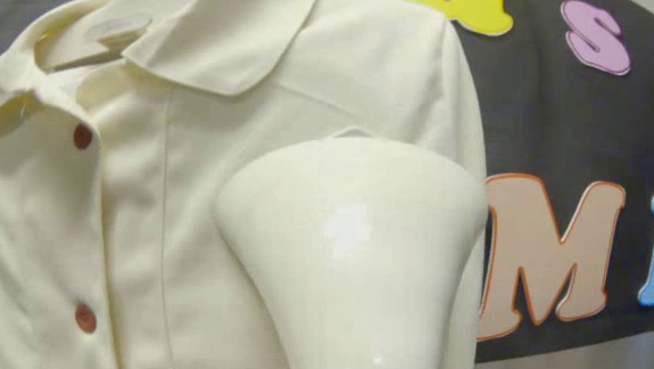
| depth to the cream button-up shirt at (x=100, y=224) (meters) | 0.154 |
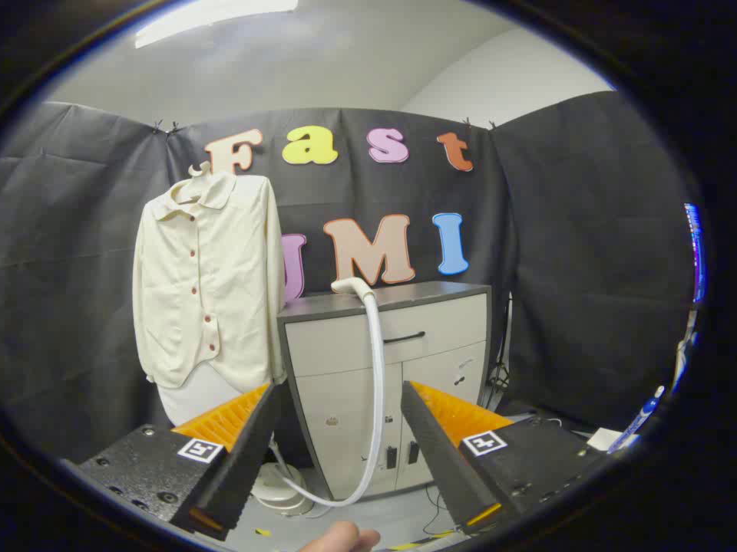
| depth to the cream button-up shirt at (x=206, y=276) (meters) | 0.491 |
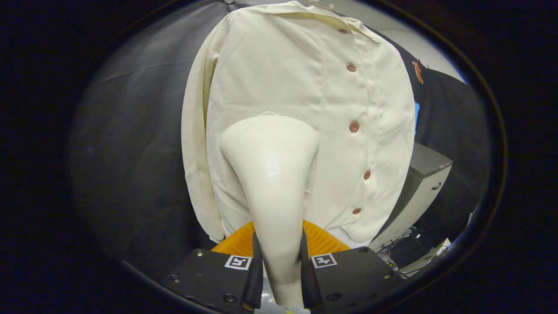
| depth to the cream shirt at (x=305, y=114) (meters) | 0.159 |
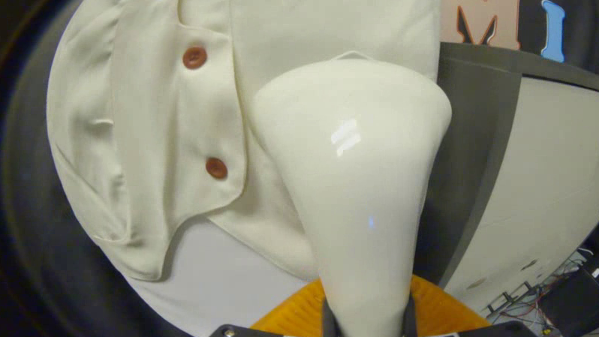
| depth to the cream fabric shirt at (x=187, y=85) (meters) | 0.129 |
